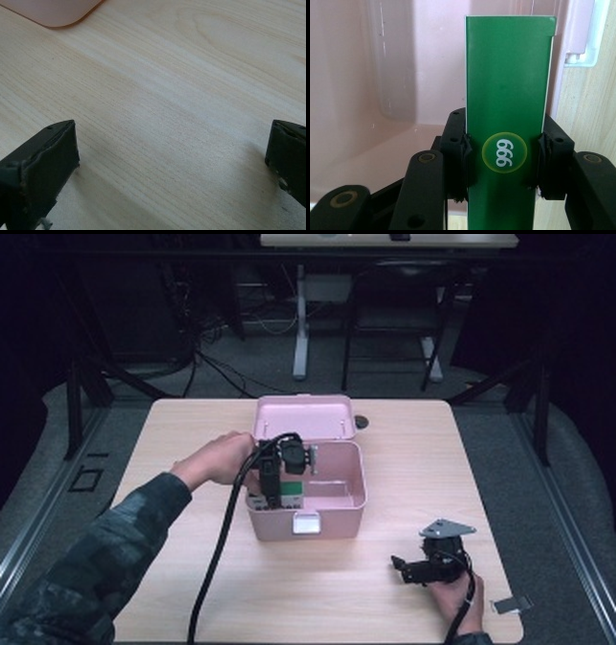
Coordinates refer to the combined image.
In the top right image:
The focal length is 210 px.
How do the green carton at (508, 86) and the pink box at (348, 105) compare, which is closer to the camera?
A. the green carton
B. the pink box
A.
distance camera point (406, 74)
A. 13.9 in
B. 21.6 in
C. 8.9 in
C.
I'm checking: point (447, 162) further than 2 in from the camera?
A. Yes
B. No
A.
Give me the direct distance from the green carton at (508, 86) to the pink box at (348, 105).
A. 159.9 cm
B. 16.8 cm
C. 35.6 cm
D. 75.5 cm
B.
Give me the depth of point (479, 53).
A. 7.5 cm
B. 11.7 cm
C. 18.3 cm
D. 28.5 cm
A.
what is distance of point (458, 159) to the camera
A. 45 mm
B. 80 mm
B.
